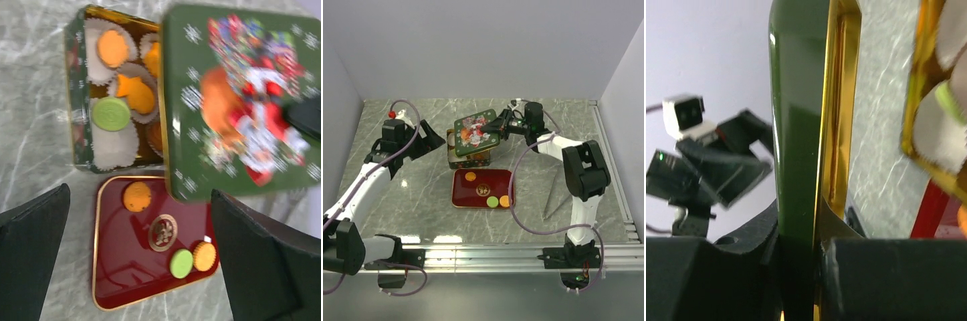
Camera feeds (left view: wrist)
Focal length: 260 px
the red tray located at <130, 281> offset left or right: left 2.0 cm
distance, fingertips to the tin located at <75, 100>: 17.3 cm
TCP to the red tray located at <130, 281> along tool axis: 2.0 cm
